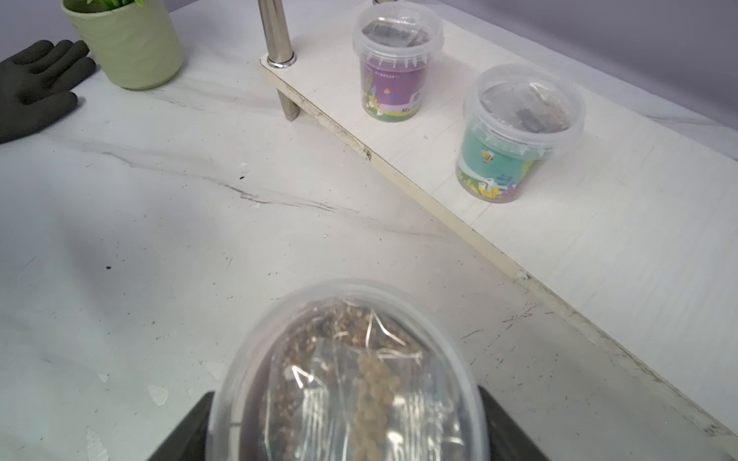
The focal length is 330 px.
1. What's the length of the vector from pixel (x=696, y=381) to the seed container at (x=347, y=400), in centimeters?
21.4 cm or so.
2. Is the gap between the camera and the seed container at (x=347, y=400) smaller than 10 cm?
yep
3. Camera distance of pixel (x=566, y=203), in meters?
It's about 0.255 m away.
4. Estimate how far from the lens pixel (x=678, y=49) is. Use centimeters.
The depth is 41.7 cm.
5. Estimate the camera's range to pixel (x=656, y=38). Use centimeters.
Somewhere near 42.3 cm.
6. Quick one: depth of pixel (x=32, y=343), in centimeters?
24.1 cm or so.
